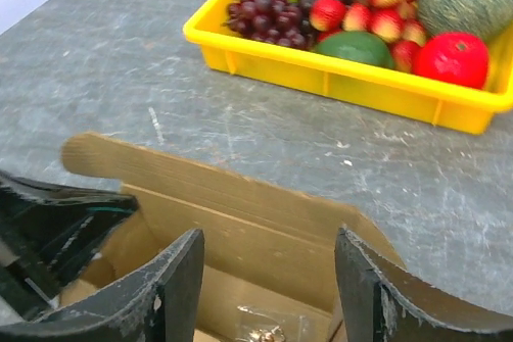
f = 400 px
Prompt: Does moving the box at x=270, y=234 to where the red fruit at x=454, y=57 is mean moving it farther from the camera or closer to the camera?
Response: farther

Prompt: Which horizontal direction in the frame leads the red fruit at x=454, y=57 to the box at x=270, y=234?
Response: left

Prompt: In the robot's view, is the red fruit at x=454, y=57 narrower than 20 centimetres?
Response: yes

Prompt: When the red fruit at x=454, y=57 is moved to the box at x=270, y=234, is the motion up or down in the image?
Response: down

